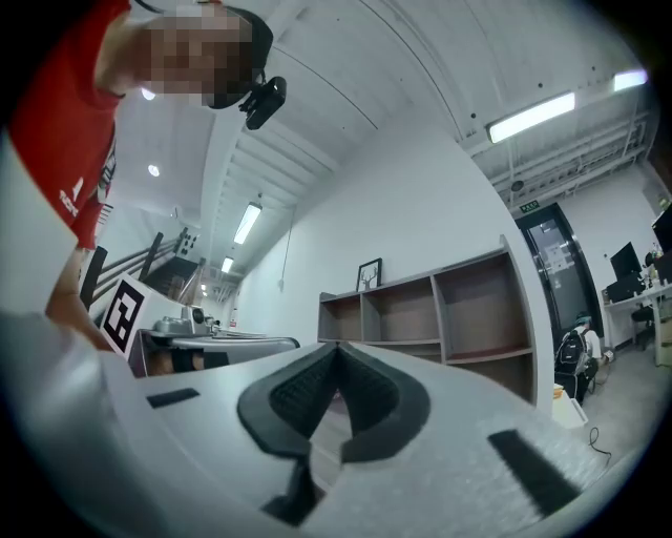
### please estimate depth for the spot at (x=234, y=274)
Report lengths in centimeters. No need to be exact. Tell me briefly.
I'd estimate 388 cm.

### Guess how far the spot at (x=268, y=238) is from the lens. Report lengths in centimeters. No need to be exact. Tell me briefly.
I'd say 305 cm.

### How far away does the spot at (x=463, y=314) sit from the point where this was shot? Report lengths in centimeters. No need to be exact. Tell me briefly.
Its depth is about 46 cm.

